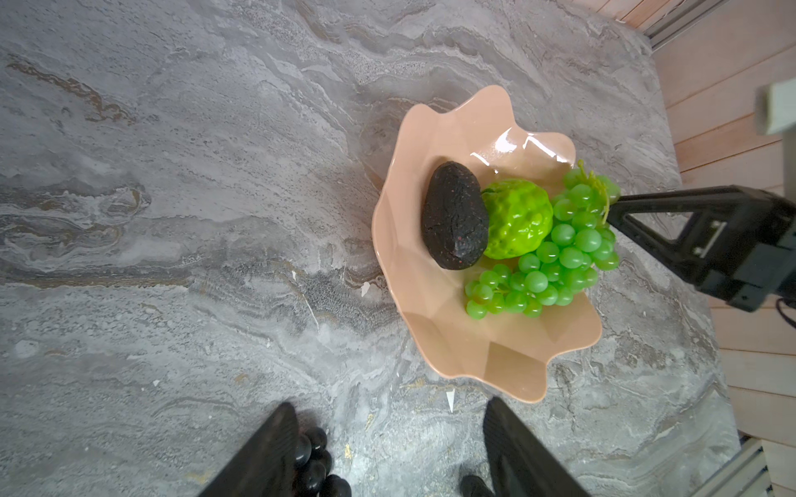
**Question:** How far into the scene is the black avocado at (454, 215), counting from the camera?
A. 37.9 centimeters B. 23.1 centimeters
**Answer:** B

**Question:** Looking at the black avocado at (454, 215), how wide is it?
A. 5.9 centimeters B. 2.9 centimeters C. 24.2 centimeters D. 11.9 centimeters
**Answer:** A

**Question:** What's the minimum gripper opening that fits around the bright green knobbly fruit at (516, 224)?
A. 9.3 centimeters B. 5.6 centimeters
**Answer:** B

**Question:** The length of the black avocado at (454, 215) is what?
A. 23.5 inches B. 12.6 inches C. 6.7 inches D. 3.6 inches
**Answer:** D

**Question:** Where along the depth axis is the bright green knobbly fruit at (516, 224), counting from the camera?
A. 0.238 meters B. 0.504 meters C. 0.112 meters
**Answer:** A

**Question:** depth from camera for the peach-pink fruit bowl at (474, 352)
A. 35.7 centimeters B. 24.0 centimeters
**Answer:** B

